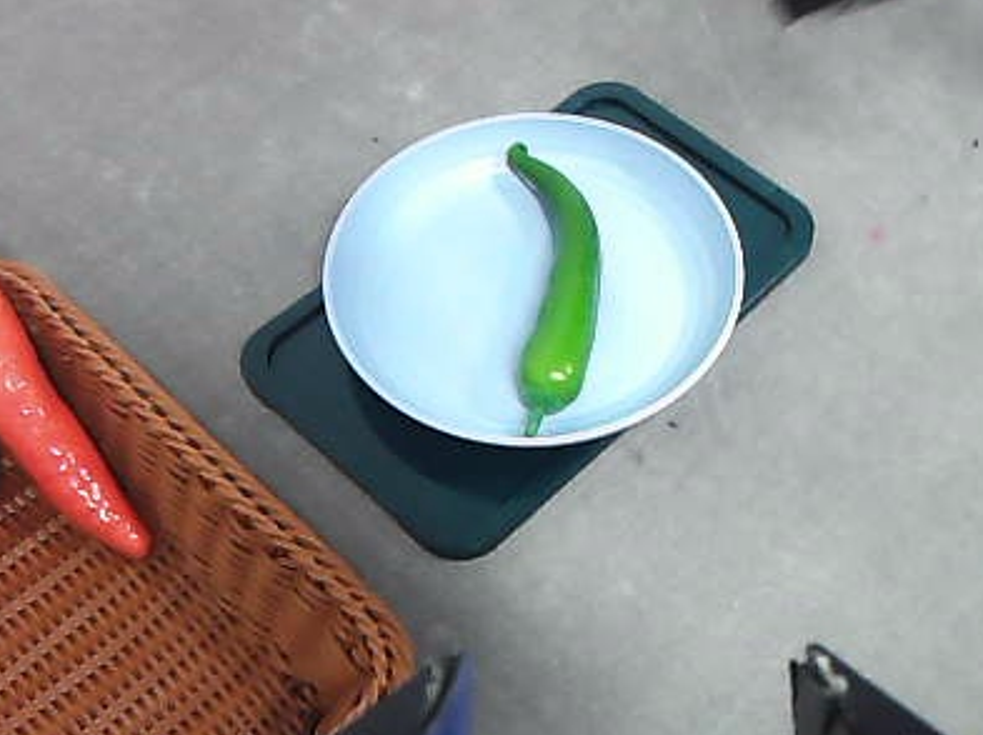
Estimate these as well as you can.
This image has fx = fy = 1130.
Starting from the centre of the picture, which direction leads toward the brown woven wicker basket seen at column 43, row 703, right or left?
left
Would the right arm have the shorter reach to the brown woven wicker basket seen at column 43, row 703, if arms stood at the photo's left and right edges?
no
